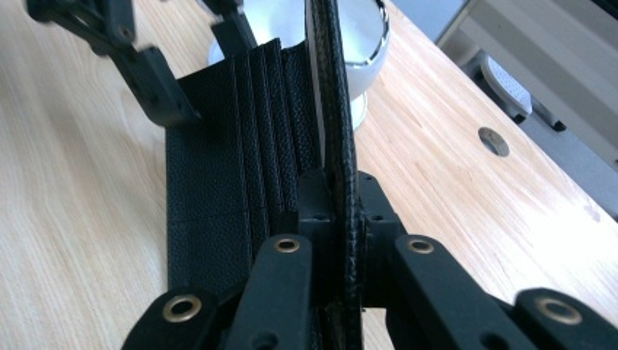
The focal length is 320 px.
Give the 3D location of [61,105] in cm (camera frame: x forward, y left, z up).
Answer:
(23.3, 18.3, 5.2)

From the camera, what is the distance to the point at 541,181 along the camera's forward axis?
0.404 m

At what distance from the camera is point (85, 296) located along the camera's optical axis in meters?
0.177

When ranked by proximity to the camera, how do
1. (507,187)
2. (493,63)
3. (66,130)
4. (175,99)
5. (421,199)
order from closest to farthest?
(175,99), (66,130), (421,199), (507,187), (493,63)

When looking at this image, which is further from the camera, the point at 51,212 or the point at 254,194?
the point at 51,212

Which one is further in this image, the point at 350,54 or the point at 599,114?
the point at 599,114

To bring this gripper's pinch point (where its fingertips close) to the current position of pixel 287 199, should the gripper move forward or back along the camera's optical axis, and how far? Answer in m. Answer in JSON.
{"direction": "forward", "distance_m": 0.054}

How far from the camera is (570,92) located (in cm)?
109.3

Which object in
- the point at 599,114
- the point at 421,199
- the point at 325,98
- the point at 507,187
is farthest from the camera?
the point at 599,114

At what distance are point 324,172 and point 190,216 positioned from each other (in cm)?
10.9

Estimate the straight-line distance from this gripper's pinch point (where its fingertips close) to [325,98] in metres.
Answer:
0.037

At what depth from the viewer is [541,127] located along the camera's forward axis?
171.4cm

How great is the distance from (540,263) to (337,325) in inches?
13.28

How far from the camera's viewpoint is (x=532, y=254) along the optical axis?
32.5 cm

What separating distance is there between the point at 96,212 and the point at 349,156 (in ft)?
0.627

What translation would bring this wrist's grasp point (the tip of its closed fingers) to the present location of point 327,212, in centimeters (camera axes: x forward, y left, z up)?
(-2.7, 0.4, -0.2)

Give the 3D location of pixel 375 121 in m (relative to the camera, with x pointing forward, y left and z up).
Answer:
(0.351, -0.075, 0.060)

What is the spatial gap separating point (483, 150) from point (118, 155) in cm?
39.4

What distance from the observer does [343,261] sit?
0.259 ft

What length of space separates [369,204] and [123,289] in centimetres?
17.0

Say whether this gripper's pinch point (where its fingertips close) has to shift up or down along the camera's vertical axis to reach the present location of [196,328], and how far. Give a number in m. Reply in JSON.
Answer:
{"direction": "down", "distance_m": 0.018}

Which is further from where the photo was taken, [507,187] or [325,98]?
[507,187]

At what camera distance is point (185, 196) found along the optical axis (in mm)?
190

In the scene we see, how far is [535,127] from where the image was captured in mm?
1687

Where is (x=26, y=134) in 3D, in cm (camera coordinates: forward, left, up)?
(21.3, 19.1, 2.8)

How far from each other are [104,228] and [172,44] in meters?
0.195

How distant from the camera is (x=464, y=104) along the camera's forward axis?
1.444 ft
